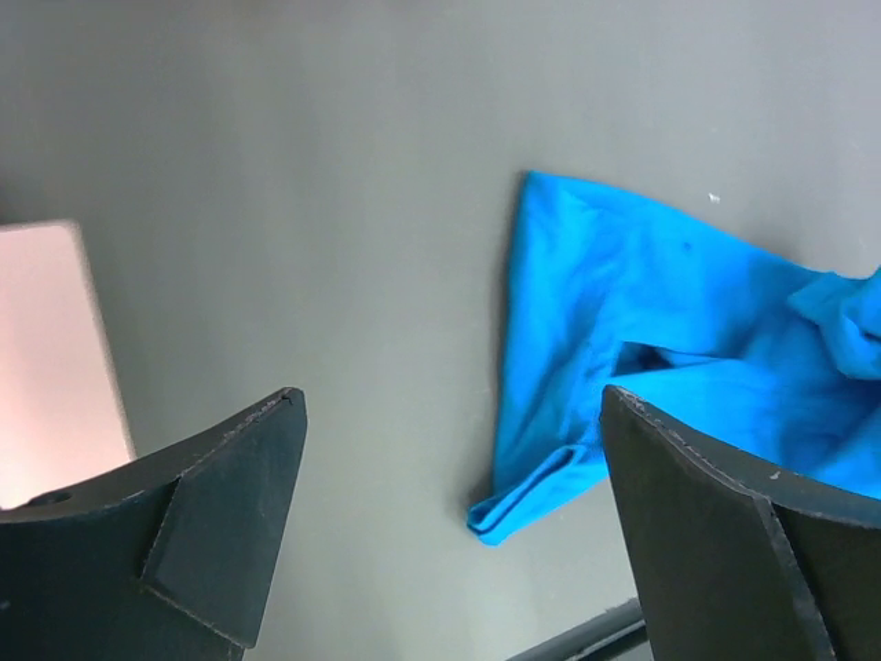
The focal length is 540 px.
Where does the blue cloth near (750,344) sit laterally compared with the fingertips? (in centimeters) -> 22.7 to the right
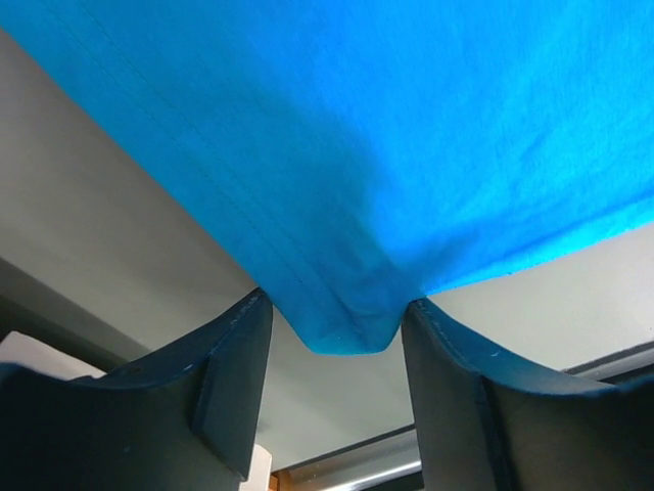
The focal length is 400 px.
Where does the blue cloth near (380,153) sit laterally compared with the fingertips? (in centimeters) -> 1.2 to the right
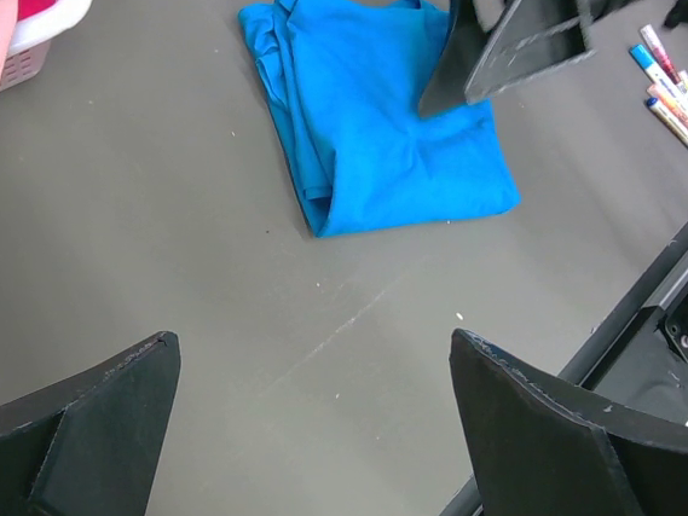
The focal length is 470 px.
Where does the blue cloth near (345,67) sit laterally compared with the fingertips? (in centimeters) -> 2.6 to the right
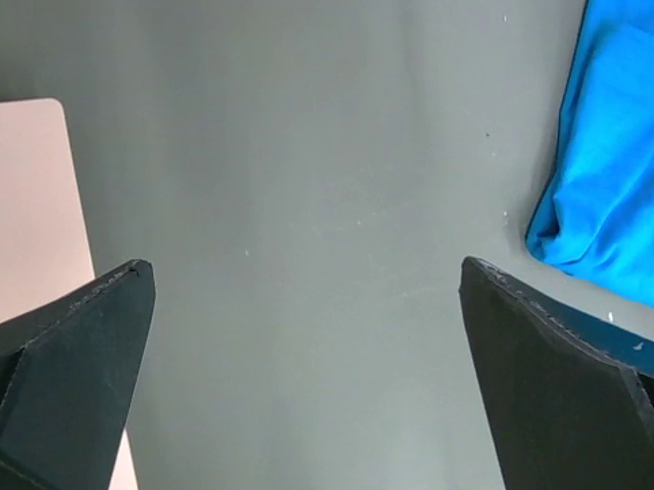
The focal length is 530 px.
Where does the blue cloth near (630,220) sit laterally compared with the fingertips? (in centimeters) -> 24.4 to the right
